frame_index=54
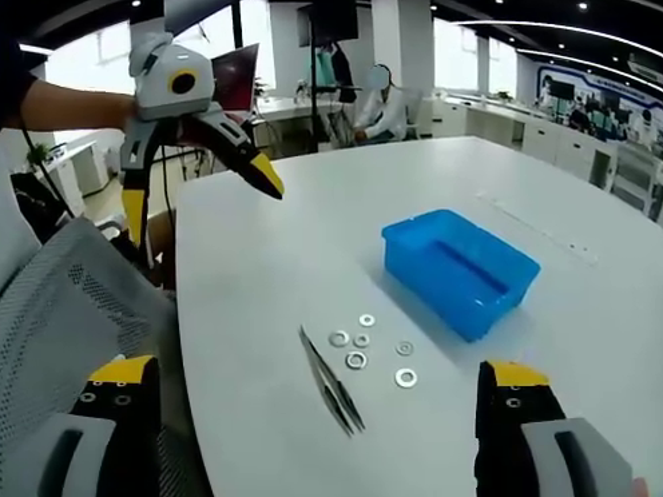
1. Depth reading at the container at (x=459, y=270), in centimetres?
34cm.
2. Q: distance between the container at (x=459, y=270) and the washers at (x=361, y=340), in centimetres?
17cm.
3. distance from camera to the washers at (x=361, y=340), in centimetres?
27cm.
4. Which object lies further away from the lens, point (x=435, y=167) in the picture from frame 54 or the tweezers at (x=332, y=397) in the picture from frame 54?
Point (x=435, y=167) in the picture from frame 54.
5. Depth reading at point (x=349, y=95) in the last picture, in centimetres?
230cm.
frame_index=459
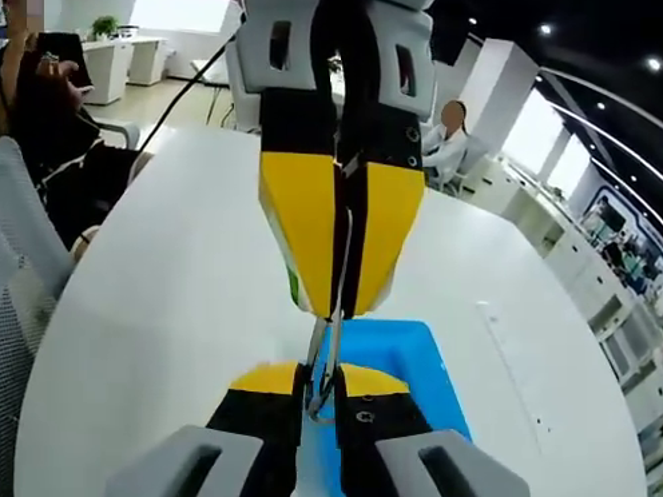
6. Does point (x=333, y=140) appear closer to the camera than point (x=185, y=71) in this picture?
Yes.
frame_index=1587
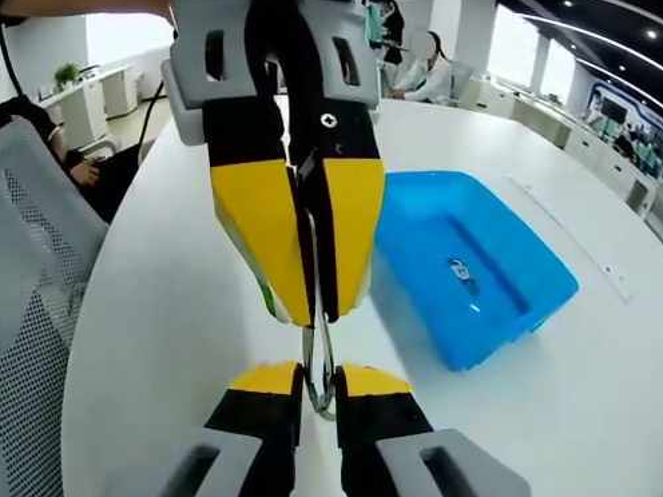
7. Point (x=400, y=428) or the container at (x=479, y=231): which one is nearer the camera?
Point (x=400, y=428).
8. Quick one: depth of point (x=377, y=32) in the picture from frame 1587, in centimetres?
146cm.
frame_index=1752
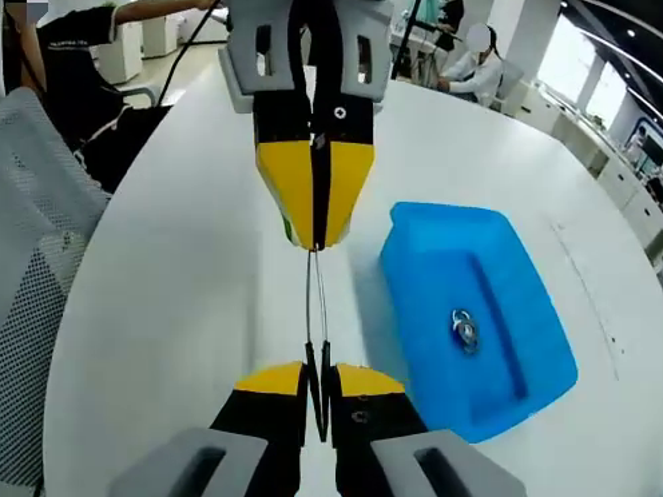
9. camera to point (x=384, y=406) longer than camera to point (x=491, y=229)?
No.
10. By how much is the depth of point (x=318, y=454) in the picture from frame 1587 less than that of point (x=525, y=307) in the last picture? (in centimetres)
7cm.
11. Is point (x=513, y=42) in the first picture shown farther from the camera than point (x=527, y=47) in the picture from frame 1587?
Yes.
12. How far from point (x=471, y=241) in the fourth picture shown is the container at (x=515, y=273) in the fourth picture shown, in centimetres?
6cm.
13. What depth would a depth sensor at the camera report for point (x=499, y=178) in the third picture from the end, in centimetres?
285cm.
